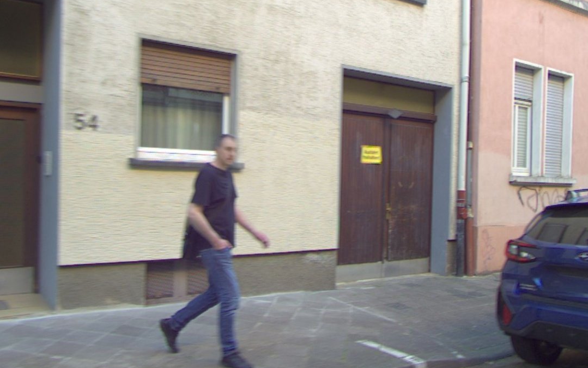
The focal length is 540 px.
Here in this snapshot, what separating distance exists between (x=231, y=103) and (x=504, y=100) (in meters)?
5.33

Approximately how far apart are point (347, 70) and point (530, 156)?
171 inches

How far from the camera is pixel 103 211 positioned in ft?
18.0

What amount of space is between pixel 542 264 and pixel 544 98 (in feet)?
23.2

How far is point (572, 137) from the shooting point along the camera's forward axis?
10.9 m

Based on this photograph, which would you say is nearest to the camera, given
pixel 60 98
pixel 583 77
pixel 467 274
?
pixel 60 98

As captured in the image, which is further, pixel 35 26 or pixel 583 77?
pixel 583 77

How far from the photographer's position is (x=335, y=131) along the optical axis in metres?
7.36

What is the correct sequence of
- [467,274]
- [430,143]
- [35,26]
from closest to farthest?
[35,26] → [467,274] → [430,143]

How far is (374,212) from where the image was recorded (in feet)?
27.5

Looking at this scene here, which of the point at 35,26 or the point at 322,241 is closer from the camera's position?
the point at 35,26

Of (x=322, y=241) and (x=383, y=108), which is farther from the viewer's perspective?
(x=383, y=108)

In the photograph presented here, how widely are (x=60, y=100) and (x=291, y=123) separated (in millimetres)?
2852

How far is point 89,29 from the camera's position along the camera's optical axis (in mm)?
5332

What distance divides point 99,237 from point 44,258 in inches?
30.9

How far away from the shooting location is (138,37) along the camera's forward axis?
574 cm

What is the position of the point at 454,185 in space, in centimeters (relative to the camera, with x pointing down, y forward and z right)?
(3, 897, 261)

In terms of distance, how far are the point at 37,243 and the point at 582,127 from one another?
10.2 m

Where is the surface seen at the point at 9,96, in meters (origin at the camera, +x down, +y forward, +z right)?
(-0.92, 5.69, -3.13)

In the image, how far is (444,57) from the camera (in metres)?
8.72

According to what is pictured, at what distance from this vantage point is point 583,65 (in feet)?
36.3

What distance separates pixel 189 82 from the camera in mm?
6389

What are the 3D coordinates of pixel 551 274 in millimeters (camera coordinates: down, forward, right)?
(673, 4324, 1991)
